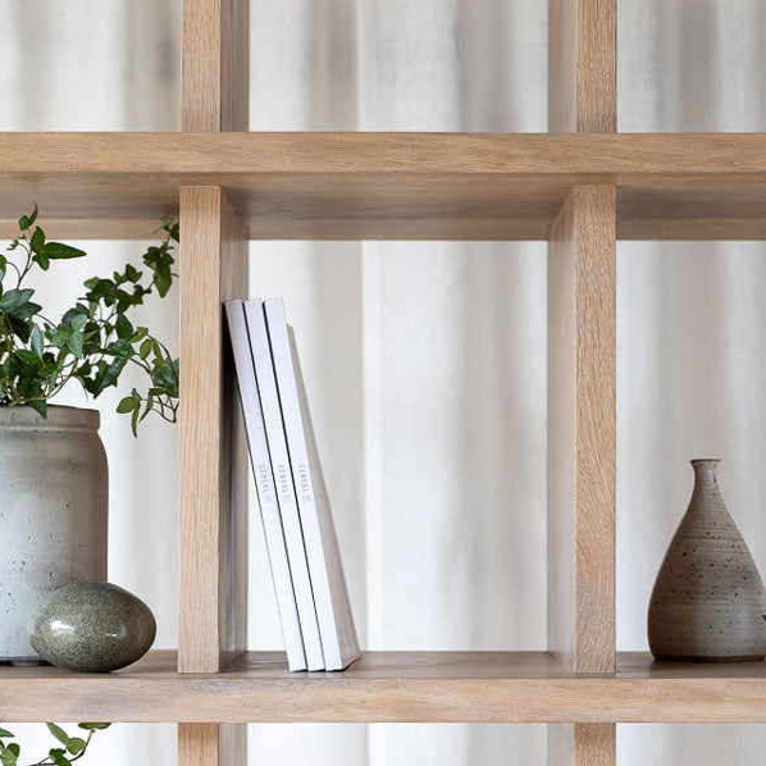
Straight-line distance, the white book at (265, 483) to the concrete-look planter at (18, 527): 0.2 meters.
